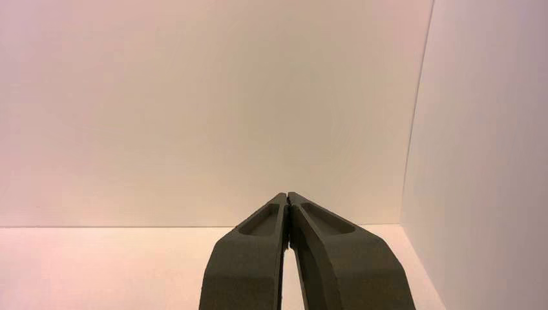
Q: Which one is deeper in the image, the spot at pixel (132, 63) or the spot at pixel (263, 259)? Reply in plain English.
A: the spot at pixel (132, 63)
Q: Which one is deeper in the image, the spot at pixel (522, 172) or the spot at pixel (434, 79)? Reply in plain English.
A: the spot at pixel (434, 79)
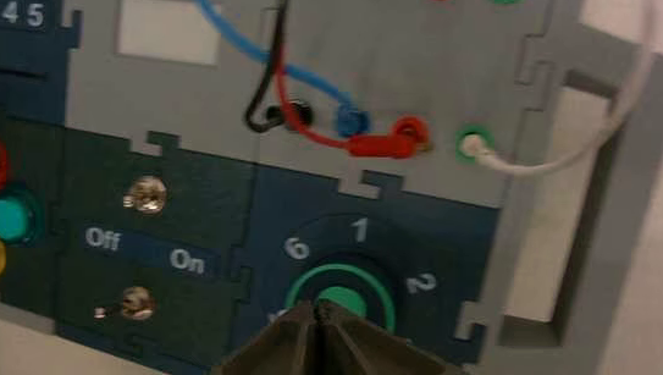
Q: Which one is deeper in the image, the spot at pixel (84, 263) or the spot at pixel (330, 265)? Reply in plain English.
A: the spot at pixel (84, 263)
